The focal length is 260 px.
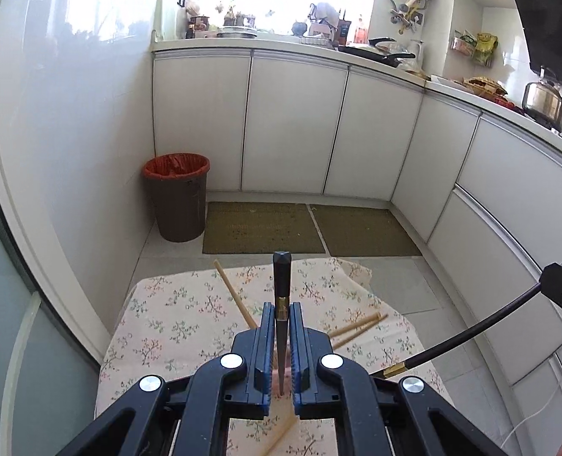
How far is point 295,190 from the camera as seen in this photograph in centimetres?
126.1

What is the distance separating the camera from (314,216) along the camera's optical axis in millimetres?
1265

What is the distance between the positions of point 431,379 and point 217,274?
0.48m

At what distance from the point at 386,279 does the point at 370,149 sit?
0.61 metres

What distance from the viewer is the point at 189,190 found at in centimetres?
87.9

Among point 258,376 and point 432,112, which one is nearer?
point 258,376

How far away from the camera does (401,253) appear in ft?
3.66

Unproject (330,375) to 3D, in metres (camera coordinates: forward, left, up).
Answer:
(0.069, -0.015, -0.044)

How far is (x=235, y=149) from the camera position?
1.09 meters

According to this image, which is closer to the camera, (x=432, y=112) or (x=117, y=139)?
(x=117, y=139)

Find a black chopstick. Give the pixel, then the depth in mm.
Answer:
[282, 284], 110 mm

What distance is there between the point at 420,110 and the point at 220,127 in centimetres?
93.1

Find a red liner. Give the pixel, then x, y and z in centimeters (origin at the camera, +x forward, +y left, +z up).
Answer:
[179,165], at (100.7, 41.8, 26.6)

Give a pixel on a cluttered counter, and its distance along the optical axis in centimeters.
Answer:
[368, 51], 99.0 centimeters

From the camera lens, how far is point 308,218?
124.1cm

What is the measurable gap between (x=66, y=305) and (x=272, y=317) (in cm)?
35.8

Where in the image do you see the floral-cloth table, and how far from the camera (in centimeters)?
(182, 309), 45.3 centimeters

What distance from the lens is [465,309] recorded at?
795 millimetres

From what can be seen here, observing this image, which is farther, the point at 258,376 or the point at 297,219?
the point at 297,219

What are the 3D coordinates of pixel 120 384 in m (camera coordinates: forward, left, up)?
(0.307, 0.264, -0.248)

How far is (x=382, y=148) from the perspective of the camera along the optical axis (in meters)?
1.16
